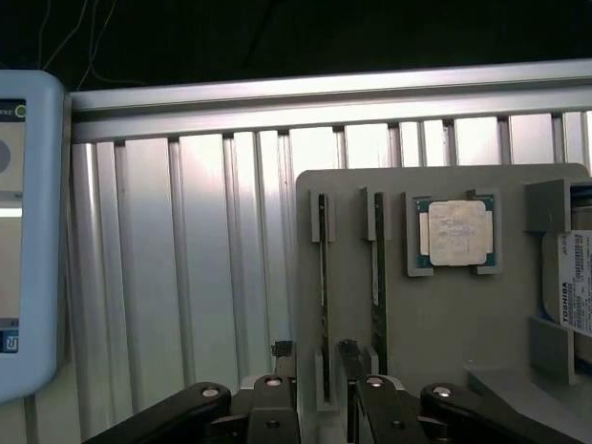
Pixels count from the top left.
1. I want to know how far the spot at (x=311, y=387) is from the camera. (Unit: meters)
It's 0.263 m away.
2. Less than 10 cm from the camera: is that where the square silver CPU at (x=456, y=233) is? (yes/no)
no
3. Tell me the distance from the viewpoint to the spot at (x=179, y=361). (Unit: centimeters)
Estimated at 27.2 cm.
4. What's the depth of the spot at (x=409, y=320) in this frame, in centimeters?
26.2 cm.
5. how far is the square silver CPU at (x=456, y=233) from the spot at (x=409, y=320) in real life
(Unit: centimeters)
Estimated: 6.8 cm.
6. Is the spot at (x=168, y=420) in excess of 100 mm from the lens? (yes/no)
no
